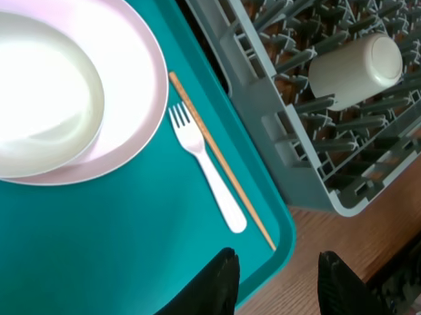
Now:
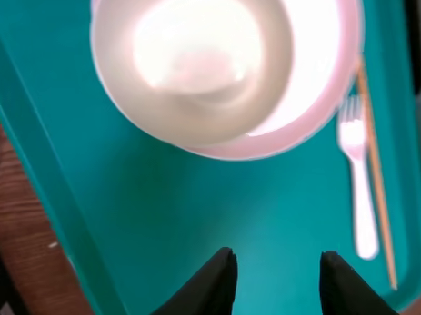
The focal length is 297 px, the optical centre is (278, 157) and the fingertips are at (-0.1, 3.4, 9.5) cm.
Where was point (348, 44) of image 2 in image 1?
[158, 65]
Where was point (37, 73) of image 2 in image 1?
out of view
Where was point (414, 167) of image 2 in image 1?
[248, 146]
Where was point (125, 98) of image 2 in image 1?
out of view
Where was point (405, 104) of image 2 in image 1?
[226, 102]
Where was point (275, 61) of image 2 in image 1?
[95, 93]
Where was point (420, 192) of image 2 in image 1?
[261, 165]
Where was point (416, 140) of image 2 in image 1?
[242, 125]
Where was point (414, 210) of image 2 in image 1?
[263, 180]
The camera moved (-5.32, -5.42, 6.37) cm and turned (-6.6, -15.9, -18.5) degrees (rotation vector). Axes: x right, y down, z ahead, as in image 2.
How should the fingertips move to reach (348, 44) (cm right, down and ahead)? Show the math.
Match in image 1: (158, 65)
Lens distortion: small
With the camera's turn undone = (158, 65) rotated by (6.6, 15.9, 18.5) degrees = (281, 12)
Parallax in x = 281 - 348 = -67 px
Pixels from centre = 281 - 278 = 3 px
Depth = (focal length * move right - pixels from centre * move ahead) / parallax = (297 * (-5.32) - 3 * 6.37) / (-67) = (-1580.04 - 19.11) / (-67) = -1599.15 / (-67) = 23.9 cm
Right of the camera = (x - centre x) * depth / focal length = (348 - 278) * 23.9 / 297 = 5.6 cm
Down from the camera = (y - centre y) * depth / focal length = (44 - 157) * 23.9 / 297 = -9.1 cm
Offset = (right, down, depth) - fingertips = (5.6, -9.1, 23.9) - (-0.1, 3.4, 9.5) = (5.7, -12.5, 14.4) cm
Between the fingers? no
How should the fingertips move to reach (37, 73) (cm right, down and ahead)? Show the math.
Match in image 1: out of view, so can't triangulate
Depth: about 20.6 cm
Right of the camera: about -17.0 cm
Down from the camera: about -6.0 cm
Offset = (right, down, depth) - fingertips = (-17.0, -6.0, 20.6) - (-0.1, 3.4, 9.5) = (-16.9, -9.4, 11.1) cm
Between the fingers? no
